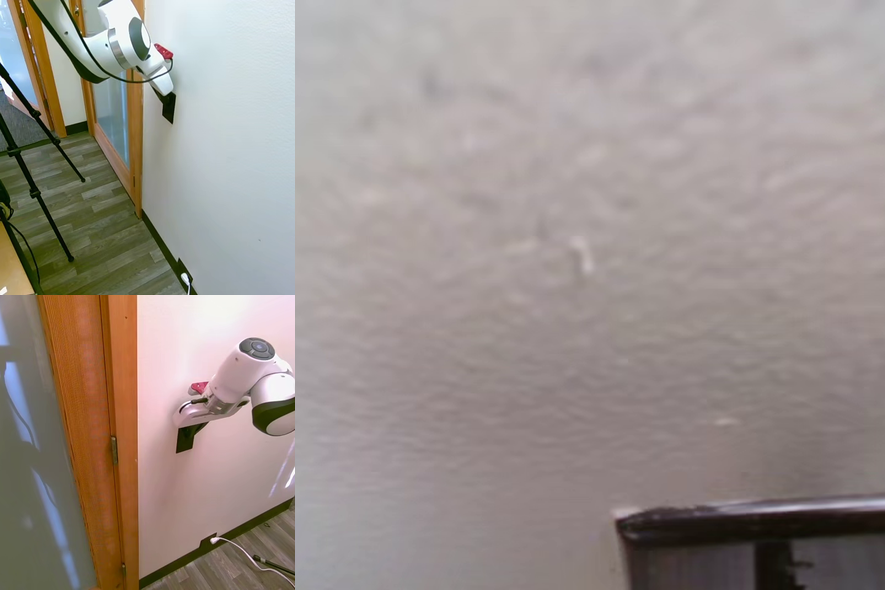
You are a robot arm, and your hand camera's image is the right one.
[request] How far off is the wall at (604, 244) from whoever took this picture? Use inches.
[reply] That's 2.9 in.
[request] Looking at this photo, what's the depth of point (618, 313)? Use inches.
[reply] 3.3 in from the camera.
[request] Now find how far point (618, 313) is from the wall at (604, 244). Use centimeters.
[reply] My estimate is 1.2 cm.
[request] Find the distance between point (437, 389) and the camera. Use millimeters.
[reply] Its depth is about 95 mm.
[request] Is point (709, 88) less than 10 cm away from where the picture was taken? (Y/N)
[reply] Y
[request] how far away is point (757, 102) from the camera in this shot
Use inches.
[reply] Approximately 2.4 in.
